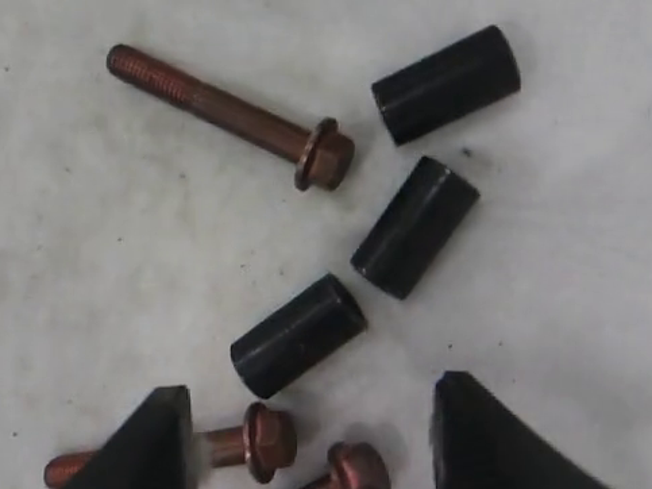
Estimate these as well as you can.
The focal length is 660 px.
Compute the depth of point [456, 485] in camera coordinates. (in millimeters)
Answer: Roughly 106 millimeters
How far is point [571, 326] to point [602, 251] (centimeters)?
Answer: Roughly 2.1 centimeters
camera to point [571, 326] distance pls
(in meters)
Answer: Roughly 0.179 meters
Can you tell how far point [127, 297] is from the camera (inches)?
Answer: Roughly 7.8 inches
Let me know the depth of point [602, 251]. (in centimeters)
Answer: Roughly 17.7 centimeters
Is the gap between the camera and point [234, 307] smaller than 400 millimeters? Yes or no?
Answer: Yes
